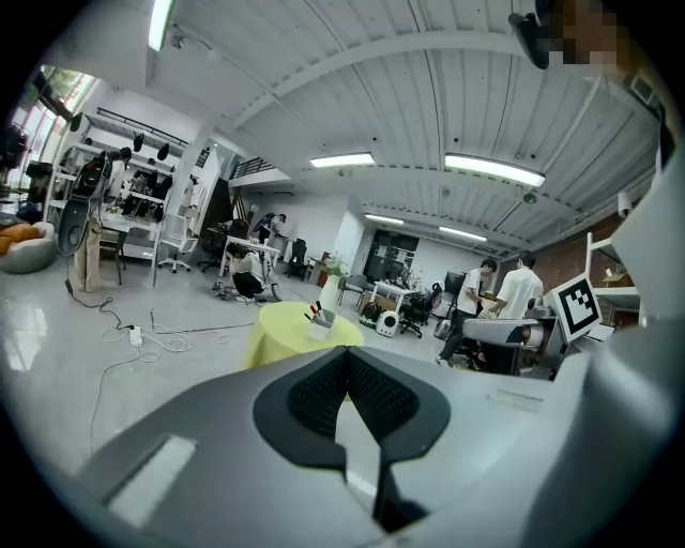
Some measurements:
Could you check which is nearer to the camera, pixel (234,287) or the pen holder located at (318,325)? the pen holder located at (318,325)
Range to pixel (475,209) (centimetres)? 279 cm
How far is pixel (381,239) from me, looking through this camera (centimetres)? 533 cm
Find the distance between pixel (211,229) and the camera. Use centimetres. 283 cm
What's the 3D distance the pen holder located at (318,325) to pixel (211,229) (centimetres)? 371 cm
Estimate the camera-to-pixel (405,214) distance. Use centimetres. 437 cm
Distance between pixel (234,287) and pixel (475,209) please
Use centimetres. 481 cm
